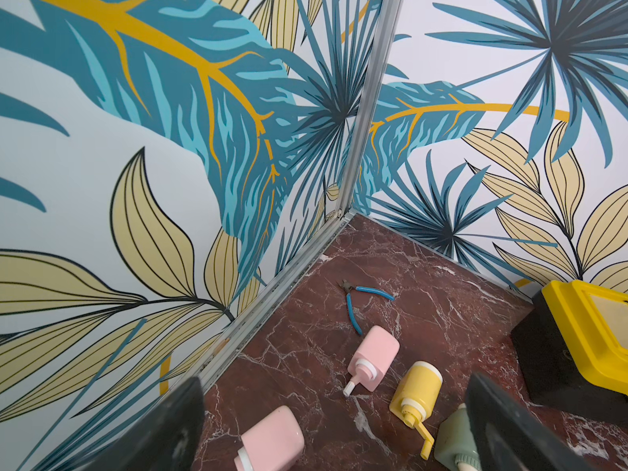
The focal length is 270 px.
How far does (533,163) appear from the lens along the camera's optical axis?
0.528 metres

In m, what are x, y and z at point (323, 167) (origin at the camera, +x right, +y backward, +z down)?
(0.024, -0.609, -0.145)

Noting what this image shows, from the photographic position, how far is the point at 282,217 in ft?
1.791

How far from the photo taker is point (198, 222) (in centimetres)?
35.0

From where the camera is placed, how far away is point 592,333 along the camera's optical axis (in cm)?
37.9

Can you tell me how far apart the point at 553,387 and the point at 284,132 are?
596mm

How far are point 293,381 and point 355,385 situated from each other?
0.102 metres

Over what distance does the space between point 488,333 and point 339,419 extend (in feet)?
1.234

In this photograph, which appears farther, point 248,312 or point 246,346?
point 248,312

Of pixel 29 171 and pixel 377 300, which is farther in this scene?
pixel 377 300

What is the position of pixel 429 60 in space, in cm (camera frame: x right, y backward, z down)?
(24.3, -54.1, -34.4)

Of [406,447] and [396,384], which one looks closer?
[406,447]

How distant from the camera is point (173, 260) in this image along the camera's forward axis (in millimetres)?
344

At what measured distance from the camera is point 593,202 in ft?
1.653

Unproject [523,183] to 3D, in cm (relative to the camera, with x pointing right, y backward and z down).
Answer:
(46.6, -55.4, -10.7)

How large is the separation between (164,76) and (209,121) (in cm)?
6.2

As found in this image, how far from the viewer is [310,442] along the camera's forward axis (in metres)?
0.392

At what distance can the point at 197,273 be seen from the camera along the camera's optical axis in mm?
395

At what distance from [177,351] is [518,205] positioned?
736 mm

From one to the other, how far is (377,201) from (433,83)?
1.029 feet

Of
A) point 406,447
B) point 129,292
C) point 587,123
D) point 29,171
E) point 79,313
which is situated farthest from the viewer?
point 587,123

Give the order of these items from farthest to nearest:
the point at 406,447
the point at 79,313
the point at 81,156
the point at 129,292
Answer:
the point at 406,447 > the point at 129,292 > the point at 79,313 > the point at 81,156

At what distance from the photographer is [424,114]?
0.595 m
